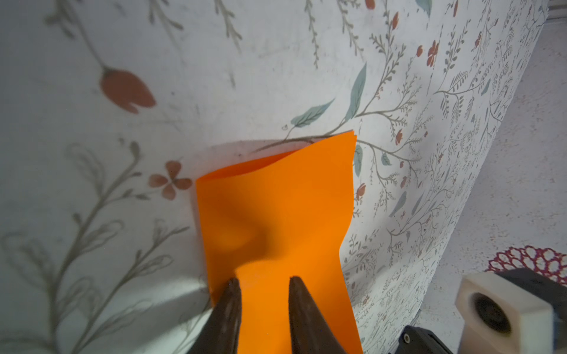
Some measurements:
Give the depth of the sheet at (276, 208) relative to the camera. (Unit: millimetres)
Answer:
The z-distance from the camera to the sheet at (276, 208) is 95 mm.
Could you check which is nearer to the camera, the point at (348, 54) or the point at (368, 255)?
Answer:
Looking at the point at (348, 54) and the point at (368, 255), the camera sits closer to the point at (348, 54).
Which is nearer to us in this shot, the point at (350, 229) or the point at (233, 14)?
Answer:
Weighing the point at (350, 229) against the point at (233, 14) for camera distance, the nearer is the point at (233, 14).
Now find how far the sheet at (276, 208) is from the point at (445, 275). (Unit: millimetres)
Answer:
Between the point at (445, 275) and the sheet at (276, 208), the distance is 722 mm.
